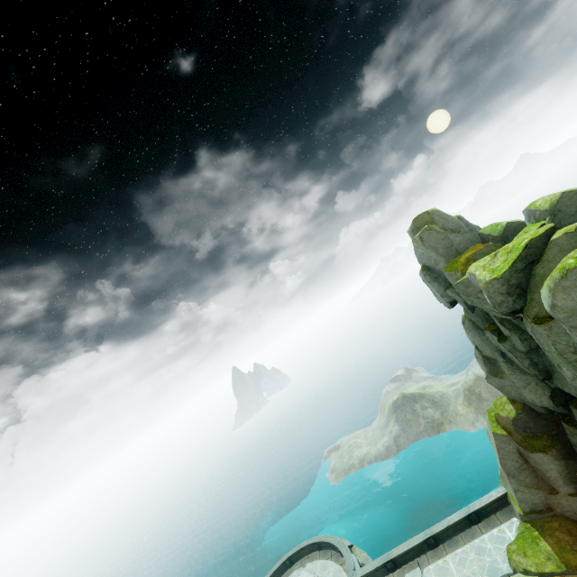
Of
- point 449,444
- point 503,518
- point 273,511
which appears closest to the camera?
point 503,518

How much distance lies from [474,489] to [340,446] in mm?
32692

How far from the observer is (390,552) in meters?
22.8

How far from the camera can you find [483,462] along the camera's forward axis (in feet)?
140

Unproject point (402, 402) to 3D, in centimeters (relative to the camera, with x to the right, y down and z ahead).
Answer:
(2305, 2305, 5831)

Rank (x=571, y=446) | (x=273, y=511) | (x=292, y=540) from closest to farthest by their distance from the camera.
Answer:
1. (x=571, y=446)
2. (x=292, y=540)
3. (x=273, y=511)

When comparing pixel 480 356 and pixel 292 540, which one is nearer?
pixel 480 356

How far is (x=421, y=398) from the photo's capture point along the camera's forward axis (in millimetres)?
57562

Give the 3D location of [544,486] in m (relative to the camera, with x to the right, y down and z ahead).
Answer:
(16.36, 12.63, 18.41)

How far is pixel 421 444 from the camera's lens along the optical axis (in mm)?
53188

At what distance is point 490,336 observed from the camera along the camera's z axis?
17.0 m

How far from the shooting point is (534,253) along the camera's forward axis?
34.4 feet

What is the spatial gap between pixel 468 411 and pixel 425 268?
4367 centimetres

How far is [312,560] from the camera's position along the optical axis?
94.2 feet

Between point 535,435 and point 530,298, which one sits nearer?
point 530,298

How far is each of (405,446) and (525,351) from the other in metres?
48.5

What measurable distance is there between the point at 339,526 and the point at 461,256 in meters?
51.7

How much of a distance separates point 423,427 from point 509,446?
1562 inches

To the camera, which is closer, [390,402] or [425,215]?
[425,215]

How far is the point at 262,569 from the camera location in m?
58.2

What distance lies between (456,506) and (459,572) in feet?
96.2

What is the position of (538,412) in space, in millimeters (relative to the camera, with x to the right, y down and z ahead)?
(16815, 8332, 19391)

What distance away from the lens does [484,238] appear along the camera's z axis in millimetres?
16359
